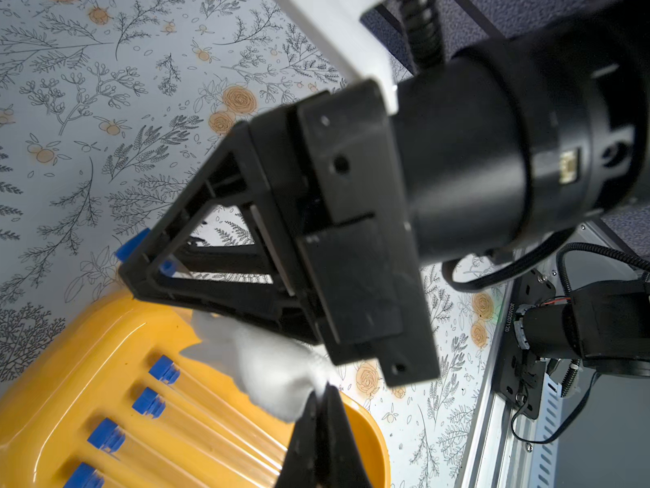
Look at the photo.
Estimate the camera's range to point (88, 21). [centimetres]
28 centimetres.
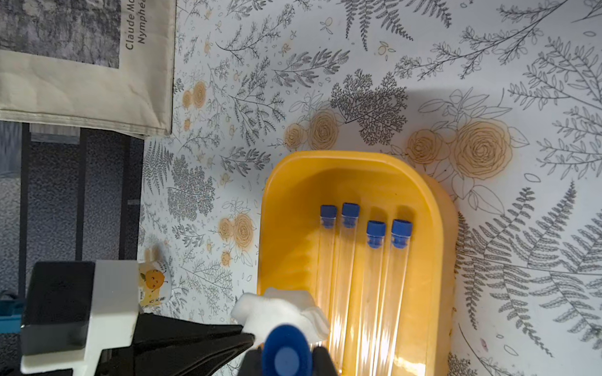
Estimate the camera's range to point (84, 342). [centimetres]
15 centimetres.
